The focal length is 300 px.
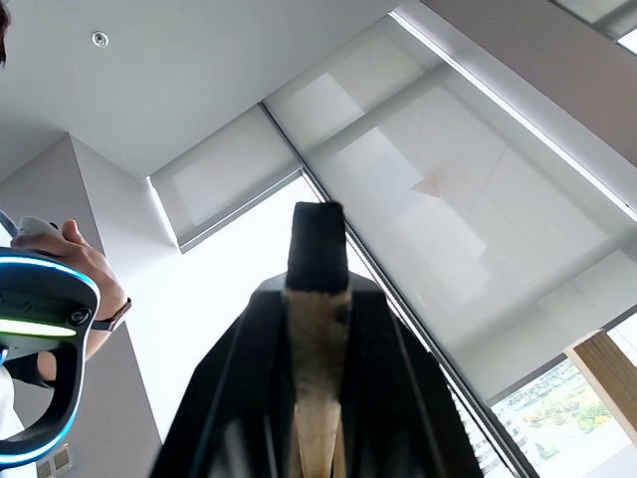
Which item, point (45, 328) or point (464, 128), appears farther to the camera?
point (464, 128)

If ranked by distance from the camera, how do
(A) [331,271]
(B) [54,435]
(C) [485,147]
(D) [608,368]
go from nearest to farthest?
(A) [331,271], (B) [54,435], (D) [608,368], (C) [485,147]

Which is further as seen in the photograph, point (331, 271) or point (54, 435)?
point (54, 435)

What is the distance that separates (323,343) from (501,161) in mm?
1975

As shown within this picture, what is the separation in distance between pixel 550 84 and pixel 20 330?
79.92 inches

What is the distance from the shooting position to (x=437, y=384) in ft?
0.198

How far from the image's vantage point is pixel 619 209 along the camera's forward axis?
1.474 m

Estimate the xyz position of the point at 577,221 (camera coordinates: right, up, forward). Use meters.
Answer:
(1.296, 0.178, 1.513)

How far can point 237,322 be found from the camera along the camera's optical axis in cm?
6.9

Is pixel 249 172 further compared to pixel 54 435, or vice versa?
pixel 249 172

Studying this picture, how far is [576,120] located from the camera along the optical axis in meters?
1.385

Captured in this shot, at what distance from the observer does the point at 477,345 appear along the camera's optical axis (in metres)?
1.444

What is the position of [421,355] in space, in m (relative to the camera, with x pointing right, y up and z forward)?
(0.021, -0.020, 0.063)

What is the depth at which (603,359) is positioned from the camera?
10.31 inches

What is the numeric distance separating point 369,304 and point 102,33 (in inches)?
73.44

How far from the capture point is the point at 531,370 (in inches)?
54.12

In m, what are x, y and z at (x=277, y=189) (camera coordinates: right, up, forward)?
(-0.269, 0.435, 1.949)

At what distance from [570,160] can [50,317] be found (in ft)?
6.626

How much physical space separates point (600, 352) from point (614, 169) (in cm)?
160.8

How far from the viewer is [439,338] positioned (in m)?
1.494

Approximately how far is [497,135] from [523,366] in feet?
4.051

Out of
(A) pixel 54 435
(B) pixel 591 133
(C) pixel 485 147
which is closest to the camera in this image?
(A) pixel 54 435

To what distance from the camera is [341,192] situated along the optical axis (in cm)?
185.1
